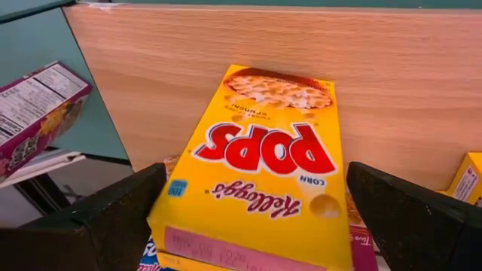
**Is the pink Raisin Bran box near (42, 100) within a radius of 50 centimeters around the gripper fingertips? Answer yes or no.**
Yes.

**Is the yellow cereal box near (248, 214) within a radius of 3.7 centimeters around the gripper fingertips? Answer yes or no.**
Yes.

